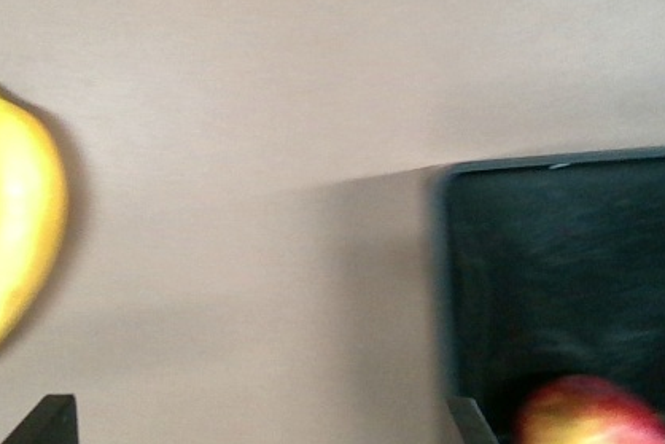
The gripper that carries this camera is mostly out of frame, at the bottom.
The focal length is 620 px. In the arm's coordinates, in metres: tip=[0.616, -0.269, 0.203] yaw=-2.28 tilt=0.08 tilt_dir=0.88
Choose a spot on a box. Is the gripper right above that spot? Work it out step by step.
Box: at (611, 255)
Going straight down, the gripper lands at: (307, 269)
Offset right in the image ~ 0.175 m
Offset up in the image ~ 0.008 m
Image right, in the arm's axes = (cos(yaw), sin(yaw)) = (cos(-2.28), sin(-2.28)) = (-0.651, -0.759)
Image up, in the arm's axes = (-sin(yaw), cos(yaw)) = (0.759, -0.651)
Move = offset right * image right + offset up * image up = 0.175 * (-0.651, -0.759) + 0.008 * (0.759, -0.651) = (-0.108, -0.138) m
Goal = tip + move = (0.616, -0.269) + (-0.108, -0.138) = (0.508, -0.407) m
Distance to move = sqrt((-0.108)**2 + (-0.138)**2) = 0.175 m
Lined up (within 0.02 m)? 0.175 >= 0.02, so no
